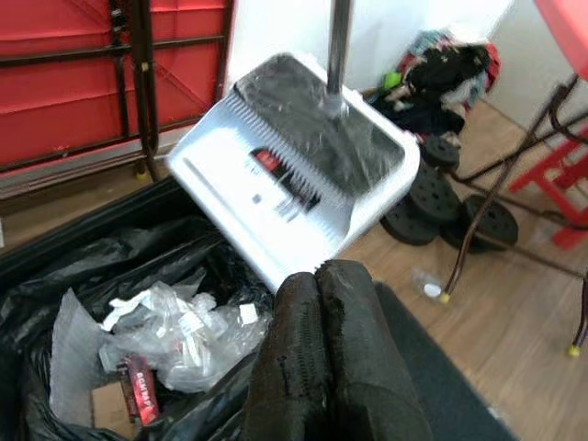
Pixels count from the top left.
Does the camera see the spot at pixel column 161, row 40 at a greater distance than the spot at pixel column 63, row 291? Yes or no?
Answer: yes
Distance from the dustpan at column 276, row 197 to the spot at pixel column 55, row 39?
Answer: 46.2 centimetres
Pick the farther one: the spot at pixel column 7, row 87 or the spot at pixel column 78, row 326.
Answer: the spot at pixel column 7, row 87
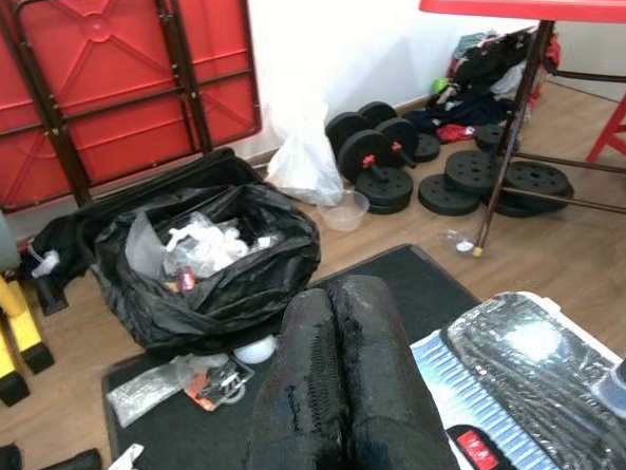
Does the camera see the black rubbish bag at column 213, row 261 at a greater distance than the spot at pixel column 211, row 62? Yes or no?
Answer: no
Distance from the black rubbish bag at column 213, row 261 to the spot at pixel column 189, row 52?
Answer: 59.8 centimetres
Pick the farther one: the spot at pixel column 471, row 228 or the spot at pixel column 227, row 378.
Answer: the spot at pixel column 471, row 228
